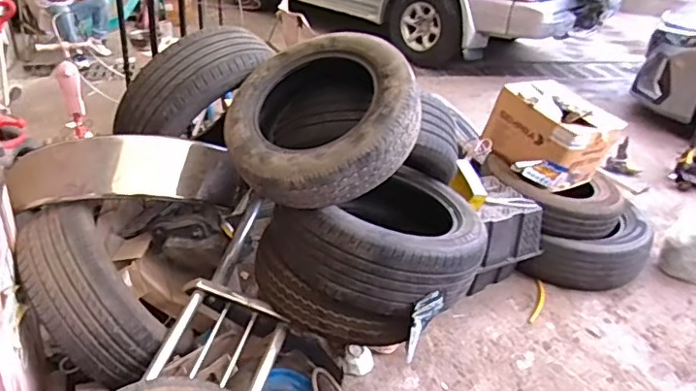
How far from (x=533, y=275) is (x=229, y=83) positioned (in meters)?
1.61

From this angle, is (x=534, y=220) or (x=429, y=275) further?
(x=534, y=220)

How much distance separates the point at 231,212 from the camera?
193.6cm

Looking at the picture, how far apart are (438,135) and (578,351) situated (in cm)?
106.3

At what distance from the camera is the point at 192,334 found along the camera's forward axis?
75.86 inches

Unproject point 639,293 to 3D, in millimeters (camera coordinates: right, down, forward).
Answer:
(1281, 429, 2550)

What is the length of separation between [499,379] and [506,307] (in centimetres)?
42.9

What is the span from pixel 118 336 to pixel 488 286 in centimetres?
154.6

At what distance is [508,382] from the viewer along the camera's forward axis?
6.717 feet

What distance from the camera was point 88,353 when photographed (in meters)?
1.50

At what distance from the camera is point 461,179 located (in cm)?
213.7

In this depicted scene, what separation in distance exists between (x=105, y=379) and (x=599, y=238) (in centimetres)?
209.2

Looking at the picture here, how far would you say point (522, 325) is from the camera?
7.656ft

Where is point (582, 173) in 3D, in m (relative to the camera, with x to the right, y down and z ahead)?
(1.030, -0.102, 2.507)

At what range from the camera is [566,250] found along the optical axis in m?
2.51

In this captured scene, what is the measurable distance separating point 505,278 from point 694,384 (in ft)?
2.43

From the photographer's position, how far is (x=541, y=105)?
8.121 ft

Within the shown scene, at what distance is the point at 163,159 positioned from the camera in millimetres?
1772

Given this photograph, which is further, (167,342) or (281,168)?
(167,342)

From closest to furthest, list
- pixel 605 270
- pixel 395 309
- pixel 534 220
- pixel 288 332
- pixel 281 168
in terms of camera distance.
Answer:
pixel 281 168, pixel 395 309, pixel 288 332, pixel 534 220, pixel 605 270

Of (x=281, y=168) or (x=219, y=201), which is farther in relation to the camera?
(x=219, y=201)

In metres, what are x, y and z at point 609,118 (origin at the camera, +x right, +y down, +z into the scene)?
(1.157, -0.344, 2.522)

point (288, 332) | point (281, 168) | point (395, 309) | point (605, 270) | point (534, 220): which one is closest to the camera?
point (281, 168)
